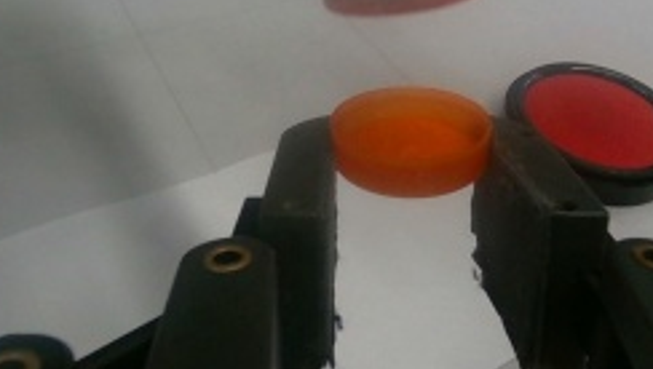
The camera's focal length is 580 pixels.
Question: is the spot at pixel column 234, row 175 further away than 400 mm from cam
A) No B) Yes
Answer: A

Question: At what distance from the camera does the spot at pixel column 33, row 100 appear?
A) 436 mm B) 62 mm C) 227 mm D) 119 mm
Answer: C

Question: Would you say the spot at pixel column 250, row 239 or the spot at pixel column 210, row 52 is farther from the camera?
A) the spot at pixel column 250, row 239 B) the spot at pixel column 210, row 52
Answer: B

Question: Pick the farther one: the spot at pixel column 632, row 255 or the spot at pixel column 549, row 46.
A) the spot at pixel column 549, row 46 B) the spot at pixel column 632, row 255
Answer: A

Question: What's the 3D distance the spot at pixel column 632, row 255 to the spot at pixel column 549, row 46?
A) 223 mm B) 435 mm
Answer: A

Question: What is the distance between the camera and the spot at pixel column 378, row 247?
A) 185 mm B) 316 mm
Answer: A

